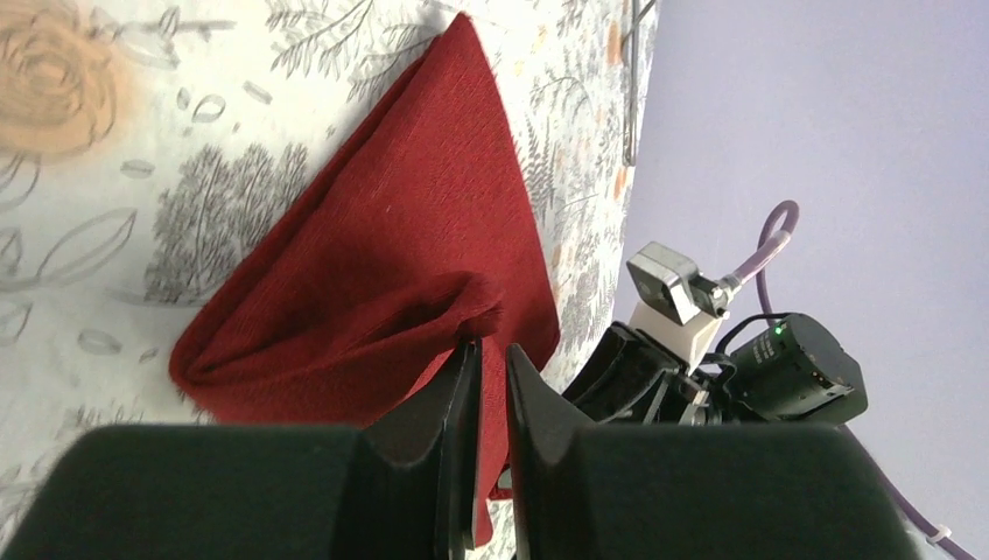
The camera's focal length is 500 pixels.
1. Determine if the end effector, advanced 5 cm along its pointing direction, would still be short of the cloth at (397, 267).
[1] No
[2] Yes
1
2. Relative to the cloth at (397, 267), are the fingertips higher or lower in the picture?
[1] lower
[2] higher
1
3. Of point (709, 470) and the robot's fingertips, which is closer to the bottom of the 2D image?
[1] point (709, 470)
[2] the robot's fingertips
1
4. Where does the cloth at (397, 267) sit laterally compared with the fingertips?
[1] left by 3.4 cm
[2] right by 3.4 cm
1
